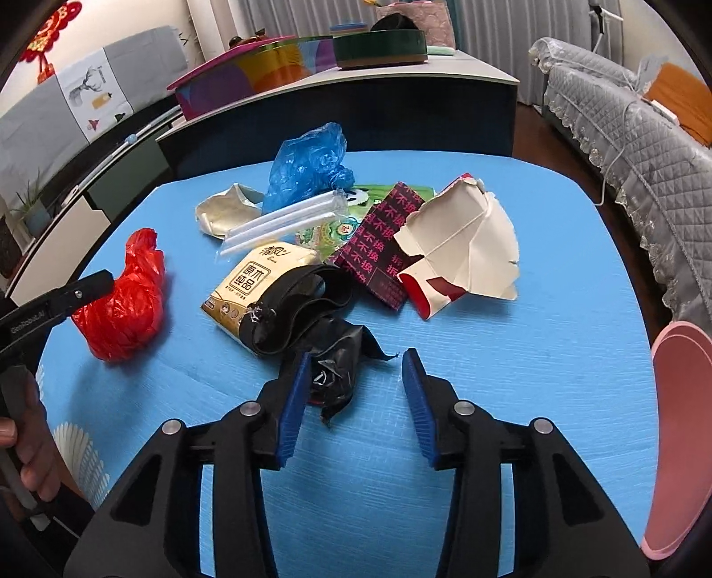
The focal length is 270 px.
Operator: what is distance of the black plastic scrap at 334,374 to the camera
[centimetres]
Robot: It's roughly 11.9 cm from the lens.
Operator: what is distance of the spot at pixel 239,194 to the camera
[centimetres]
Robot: It's roughly 22.2 cm from the lens.
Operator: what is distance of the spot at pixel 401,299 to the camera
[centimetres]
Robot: It's roughly 16.1 cm from the lens.
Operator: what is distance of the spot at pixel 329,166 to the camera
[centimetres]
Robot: It's roughly 22.4 cm from the lens.
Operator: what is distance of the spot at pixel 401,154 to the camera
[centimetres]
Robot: It's roughly 28.6 cm from the lens.
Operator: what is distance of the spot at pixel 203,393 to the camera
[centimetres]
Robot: It's roughly 14.9 cm from the lens.
